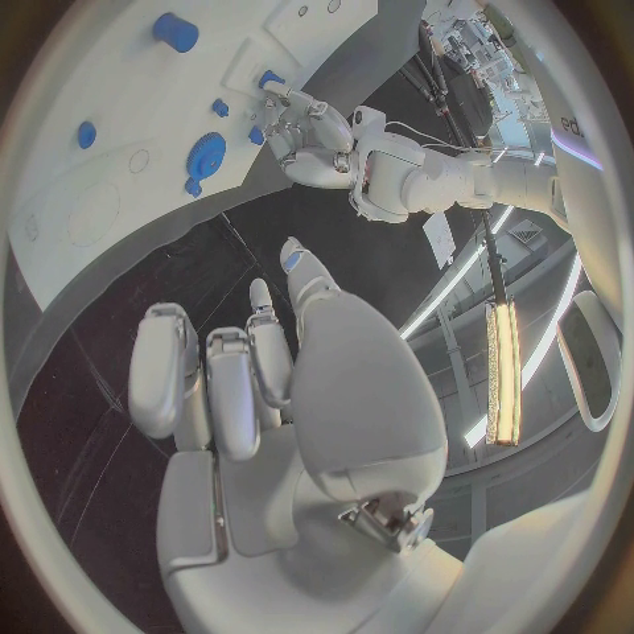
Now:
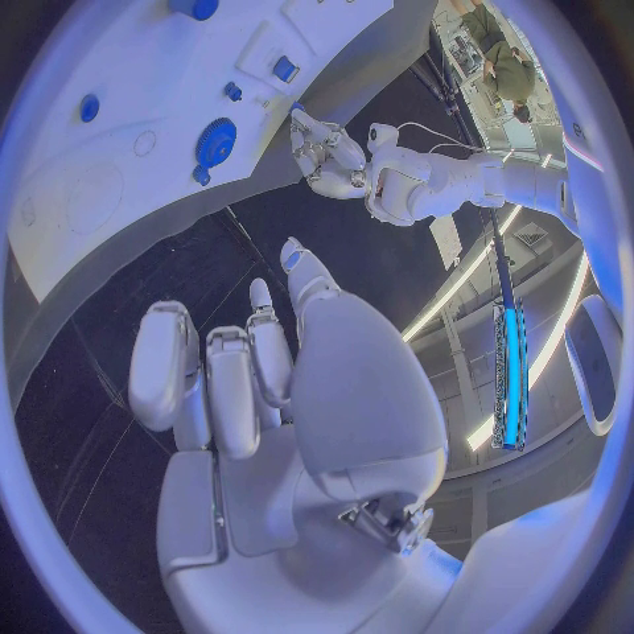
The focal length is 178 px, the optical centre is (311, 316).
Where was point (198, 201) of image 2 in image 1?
[192, 210]
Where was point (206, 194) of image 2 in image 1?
[199, 204]
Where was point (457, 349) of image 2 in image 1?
[453, 347]
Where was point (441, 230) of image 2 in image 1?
[435, 229]
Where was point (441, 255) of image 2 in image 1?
[435, 254]
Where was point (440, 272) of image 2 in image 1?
[434, 271]
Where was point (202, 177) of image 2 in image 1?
[194, 189]
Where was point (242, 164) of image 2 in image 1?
[233, 174]
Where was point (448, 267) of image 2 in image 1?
[442, 266]
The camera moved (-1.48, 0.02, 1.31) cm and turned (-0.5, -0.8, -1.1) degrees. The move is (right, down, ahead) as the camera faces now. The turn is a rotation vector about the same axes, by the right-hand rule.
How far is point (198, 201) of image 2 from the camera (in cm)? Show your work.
Match in image 1: (192, 210)
Lens distortion: too large to triangulate
Depth by eye ≈ 25.9 cm
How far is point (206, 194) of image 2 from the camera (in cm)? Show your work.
Match in image 1: (199, 204)
Lens distortion: too large to triangulate
Depth by eye ≈ 26.7 cm
